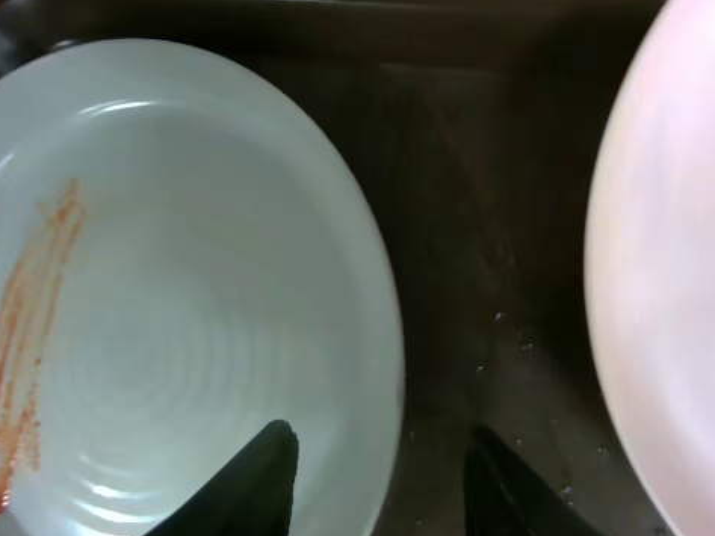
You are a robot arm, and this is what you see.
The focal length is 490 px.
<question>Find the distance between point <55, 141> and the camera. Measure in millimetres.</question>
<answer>around 166 mm</answer>
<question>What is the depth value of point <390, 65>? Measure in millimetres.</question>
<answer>around 145 mm</answer>
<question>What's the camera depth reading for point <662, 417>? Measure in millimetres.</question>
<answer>around 103 mm</answer>
